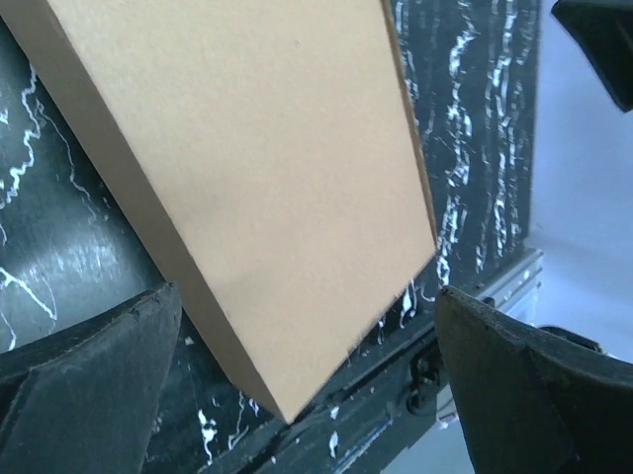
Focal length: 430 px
Question: Who is nearer to the camera, the surface at 31,307 or the surface at 624,213?
Answer: The surface at 31,307 is the nearer one.

Question: how far behind the surface at 162,268, depth-wise, is the surface at 466,184? Roughly is fine.
Answer: 27 cm, approximately.

Question: How far off is the surface at 600,194 from the surface at 624,213? Roughly is fine.
Answer: The distance is about 4 cm.

Question: how far away is the surface at 32,382 from the camera in this shot
Roughly is fine.
Answer: 7 cm or so.

